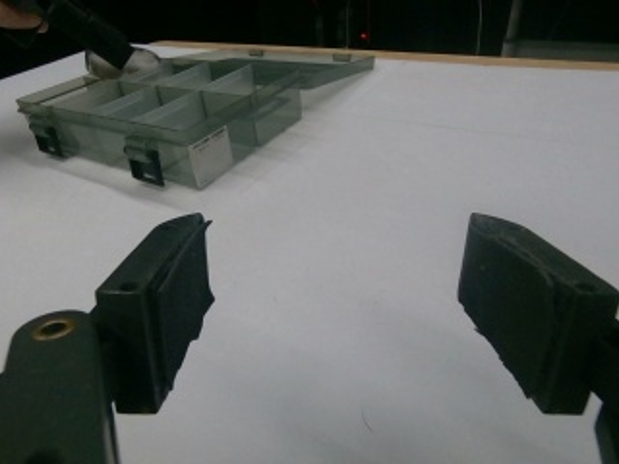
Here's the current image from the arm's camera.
Seen from the camera, the spot at column 550, row 49 lies at a depth of 1425 millimetres.
Of the spot at column 469, row 335 and the spot at column 503, row 312, the one in front from the camera's view is the spot at column 503, row 312.
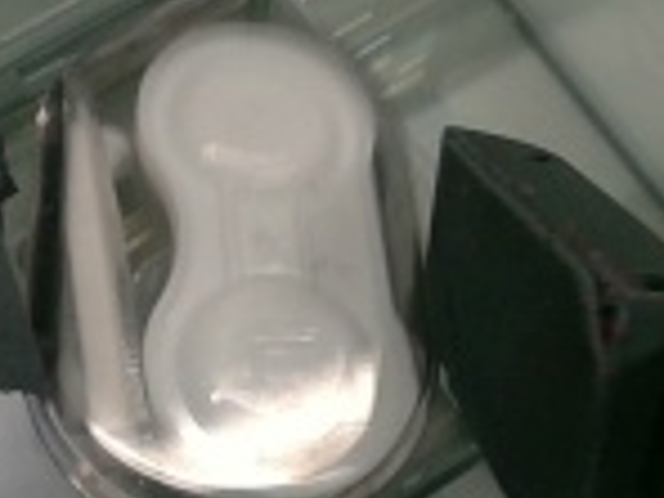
Seen from the camera, the spot at column 527, row 186 lies at a depth of 99 millimetres.
Of the spot at column 455, row 266 and the spot at column 558, row 123, the one in front from the camera's view is the spot at column 455, row 266.
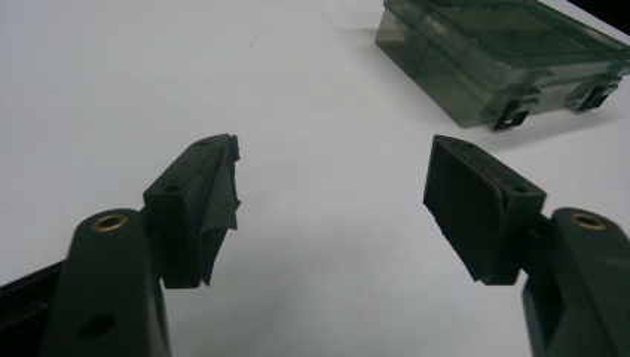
Seen from the camera, the spot at column 391, row 94 lies at a depth of 246 millimetres.
Of the spot at column 584, row 238 and the spot at column 346, row 113, the one in front from the camera's view is the spot at column 584, row 238.
